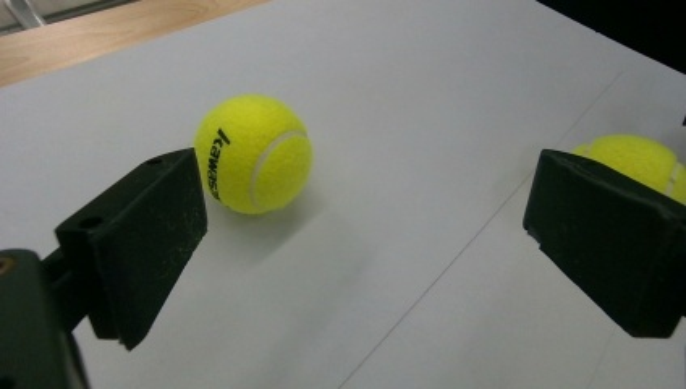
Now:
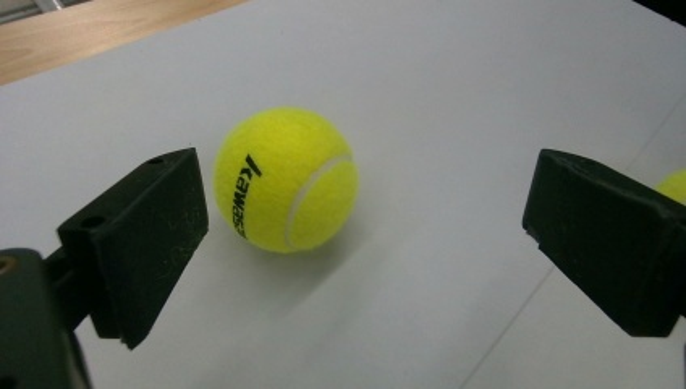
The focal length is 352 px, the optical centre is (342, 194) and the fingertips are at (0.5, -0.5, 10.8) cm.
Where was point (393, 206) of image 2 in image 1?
[348, 181]
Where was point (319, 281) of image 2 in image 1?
[283, 240]
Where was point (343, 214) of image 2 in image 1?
[299, 178]
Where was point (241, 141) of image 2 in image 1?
[214, 119]
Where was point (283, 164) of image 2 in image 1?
[247, 134]
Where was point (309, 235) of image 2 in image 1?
[271, 194]
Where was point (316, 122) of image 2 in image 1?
[275, 104]
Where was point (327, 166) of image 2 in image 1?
[283, 137]
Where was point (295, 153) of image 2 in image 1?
[257, 126]
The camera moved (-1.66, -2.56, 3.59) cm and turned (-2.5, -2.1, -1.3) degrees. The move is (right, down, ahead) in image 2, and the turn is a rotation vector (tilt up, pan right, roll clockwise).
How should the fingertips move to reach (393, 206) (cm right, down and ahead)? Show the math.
In image 1: (348, 181)
Lens distortion: small
With the camera's turn undone = (348, 181) rotated by (2.5, 2.1, 1.3) degrees = (361, 166)
Disparity in y = 166 - 206 = -40 px
Pixels from centre = 166 - 194 = -28 px
Depth = (focal length · move down - pixels from centre · move ahead) / disparity = (352 · (-2.56) - (-28) · 3.59) / (-40) = (-901.12 - (-100.52)) / (-40) = -800.6 / (-40) = 20.0 cm
Right of the camera = (x - centre x) · depth / focal length = (393 - 342) · 20.0 / 352 = 2.9 cm
Down from the camera = (y - centre y) · depth / focal length = (206 - 194) · 20.0 / 352 = 0.7 cm
From the fingertips = (right, down, depth) - fingertips = (2.9, 0.7, 20.0) - (0.5, -0.5, 10.8) = (2.4, 1.2, 9.2) cm
Between the fingers? no
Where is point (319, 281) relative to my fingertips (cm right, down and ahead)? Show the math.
In image 1: (283, 240)
Lens distortion: small
With the camera's turn undone = (283, 240) rotated by (2.5, 2.1, 1.3) degrees = (296, 223)
Disparity in y = 223 - 281 = -58 px
Pixels from centre = 223 - 194 = 29 px
Depth = (focal length · move down - pixels from centre · move ahead) / disparity = (352 · (-2.56) - 29 · 3.59) / (-58) = (-901.12 - 104.11) / (-58) = -1005.23 / (-58) = 17.3 cm
Right of the camera = (x - centre x) · depth / focal length = (319 - 342) · 17.3 / 352 = -1.1 cm
Down from the camera = (y - centre y) · depth / focal length = (281 - 194) · 17.3 / 352 = 4.3 cm
From the fingertips = (right, down, depth) - fingertips = (-1.1, 4.3, 17.3) - (0.5, -0.5, 10.8) = (-1.6, 4.8, 6.5) cm
Between the fingers? no
